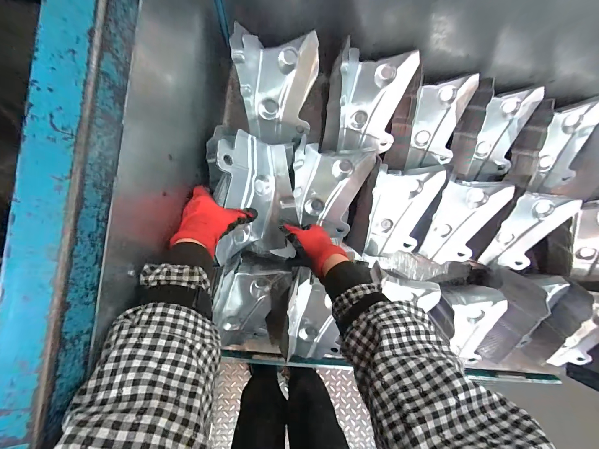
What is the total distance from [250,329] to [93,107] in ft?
1.488

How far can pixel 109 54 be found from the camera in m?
0.188

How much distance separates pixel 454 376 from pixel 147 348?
0.243 meters

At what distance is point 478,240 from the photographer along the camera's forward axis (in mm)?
541

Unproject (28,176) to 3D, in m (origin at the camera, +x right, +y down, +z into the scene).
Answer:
(-0.175, -0.031, 0.171)

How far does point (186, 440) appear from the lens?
179mm

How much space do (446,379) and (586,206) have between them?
25.80 inches

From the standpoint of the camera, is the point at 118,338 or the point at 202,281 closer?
the point at 118,338

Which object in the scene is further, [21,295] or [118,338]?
[118,338]

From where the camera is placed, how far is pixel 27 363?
0.562 feet

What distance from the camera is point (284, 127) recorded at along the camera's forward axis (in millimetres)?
517

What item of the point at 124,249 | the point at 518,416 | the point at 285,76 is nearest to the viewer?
the point at 518,416

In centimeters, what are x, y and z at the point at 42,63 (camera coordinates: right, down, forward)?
(-16.7, -10.5, 17.2)

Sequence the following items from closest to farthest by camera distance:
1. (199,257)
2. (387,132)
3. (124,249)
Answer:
(124,249) → (199,257) → (387,132)

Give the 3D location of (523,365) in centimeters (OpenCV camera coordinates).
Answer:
(53.3, 33.6, 63.0)

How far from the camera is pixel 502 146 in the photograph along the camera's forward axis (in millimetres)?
553

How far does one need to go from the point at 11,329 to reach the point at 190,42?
0.350 metres

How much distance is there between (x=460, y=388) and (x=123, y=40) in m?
0.371

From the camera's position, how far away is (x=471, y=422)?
0.644 ft

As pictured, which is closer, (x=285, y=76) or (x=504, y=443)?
(x=504, y=443)

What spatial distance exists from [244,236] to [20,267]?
0.941 ft

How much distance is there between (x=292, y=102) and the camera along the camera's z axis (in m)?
0.497

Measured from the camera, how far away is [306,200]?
50.8 centimetres
